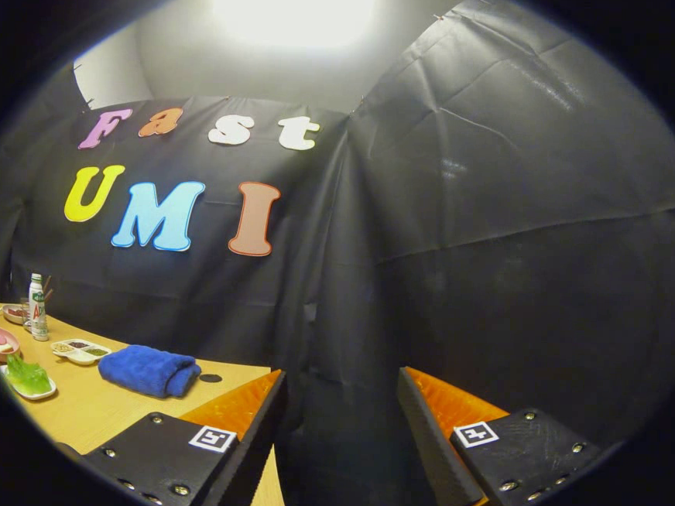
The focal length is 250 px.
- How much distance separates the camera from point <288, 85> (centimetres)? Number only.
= 66.7
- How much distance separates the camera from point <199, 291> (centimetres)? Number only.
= 59.8
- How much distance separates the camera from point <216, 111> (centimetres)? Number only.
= 64.7
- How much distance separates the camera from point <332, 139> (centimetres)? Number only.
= 69.7
